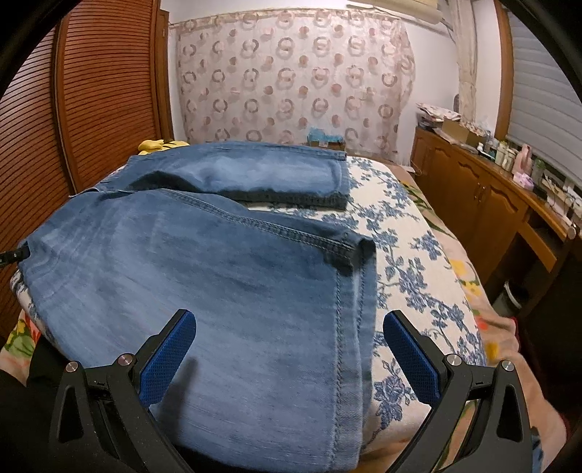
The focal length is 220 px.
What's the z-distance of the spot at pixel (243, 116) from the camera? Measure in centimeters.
178 centimeters.
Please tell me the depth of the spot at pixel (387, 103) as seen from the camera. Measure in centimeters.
152 centimeters.
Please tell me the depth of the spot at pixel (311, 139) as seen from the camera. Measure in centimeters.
177 centimeters.
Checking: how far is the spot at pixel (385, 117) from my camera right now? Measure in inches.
63 inches.
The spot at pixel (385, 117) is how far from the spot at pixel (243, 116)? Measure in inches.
48 inches.
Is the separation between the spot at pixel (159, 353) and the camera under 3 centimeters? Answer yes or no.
No.
